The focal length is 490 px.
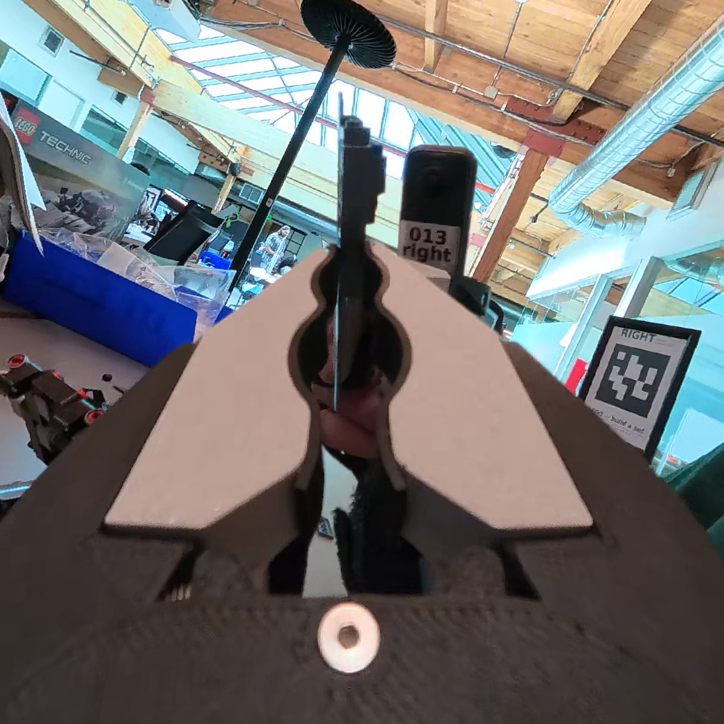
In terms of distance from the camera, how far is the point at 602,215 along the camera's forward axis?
475.3cm

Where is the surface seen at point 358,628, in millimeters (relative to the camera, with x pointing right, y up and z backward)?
(0, -27, -56)

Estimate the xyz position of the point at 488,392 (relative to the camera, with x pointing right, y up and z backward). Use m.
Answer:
(0.021, -0.004, -0.085)

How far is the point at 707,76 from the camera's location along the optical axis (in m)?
2.138

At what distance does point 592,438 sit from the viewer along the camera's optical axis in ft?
0.256

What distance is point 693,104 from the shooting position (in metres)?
2.384

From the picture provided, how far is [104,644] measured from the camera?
0.173 feet

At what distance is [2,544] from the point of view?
6.4 centimetres

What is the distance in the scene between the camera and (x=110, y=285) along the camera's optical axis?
0.672 meters

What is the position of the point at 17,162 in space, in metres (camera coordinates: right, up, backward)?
(-0.264, 0.157, -0.351)

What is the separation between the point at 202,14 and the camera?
4402 mm

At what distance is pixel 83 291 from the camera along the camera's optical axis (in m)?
0.676
